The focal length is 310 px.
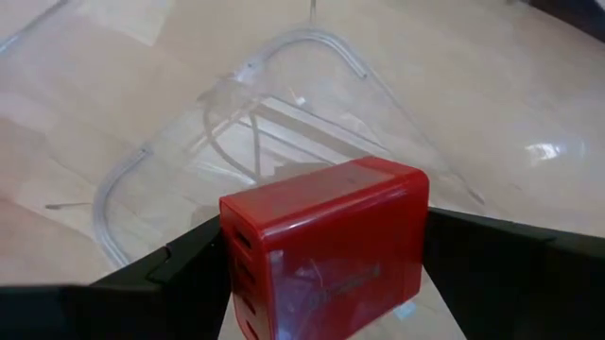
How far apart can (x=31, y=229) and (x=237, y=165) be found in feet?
0.33

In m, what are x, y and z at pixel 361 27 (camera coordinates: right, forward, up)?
(0.029, 0.147, 0.068)

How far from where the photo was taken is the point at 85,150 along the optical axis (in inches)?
5.63

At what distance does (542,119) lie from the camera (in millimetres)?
145

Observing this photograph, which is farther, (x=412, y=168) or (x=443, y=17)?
(x=443, y=17)

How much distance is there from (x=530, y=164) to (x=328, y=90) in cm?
10.2

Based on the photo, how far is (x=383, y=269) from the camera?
0.09 m

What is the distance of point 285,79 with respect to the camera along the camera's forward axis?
14.6 centimetres

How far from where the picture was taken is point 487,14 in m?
0.15

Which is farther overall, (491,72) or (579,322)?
(491,72)

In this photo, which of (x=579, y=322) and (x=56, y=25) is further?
(x=56, y=25)

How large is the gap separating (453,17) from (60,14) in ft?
0.62

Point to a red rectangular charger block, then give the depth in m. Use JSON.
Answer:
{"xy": [325, 247], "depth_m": 0.079}

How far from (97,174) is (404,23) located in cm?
16.2

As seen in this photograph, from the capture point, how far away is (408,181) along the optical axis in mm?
89

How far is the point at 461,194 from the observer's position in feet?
0.47

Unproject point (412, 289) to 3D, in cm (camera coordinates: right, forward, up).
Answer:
(3.6, 9.9, -3.9)

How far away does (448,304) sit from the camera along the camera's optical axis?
0.09 meters
